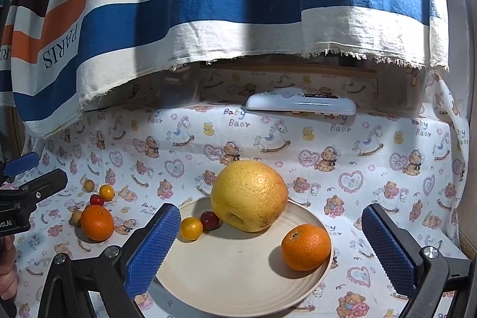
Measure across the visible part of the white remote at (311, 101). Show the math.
Physical size ≈ 13.6 cm
Endpoints: (249, 97), (355, 104)
Size in pixels = √((355 - 249)² + (104 - 97)²) = 106 px
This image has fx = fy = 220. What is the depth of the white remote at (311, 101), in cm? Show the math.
Depth = focal length · physical size / size in pixels = 220 · 13.6 / 106 = 28.2 cm
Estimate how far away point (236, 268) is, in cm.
19.9
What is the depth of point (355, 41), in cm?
19.1
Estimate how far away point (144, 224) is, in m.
0.255
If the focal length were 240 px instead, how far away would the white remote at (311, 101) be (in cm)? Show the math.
Depth = focal length · physical size / size in pixels = 240 · 13.6 / 106 = 30.8 cm
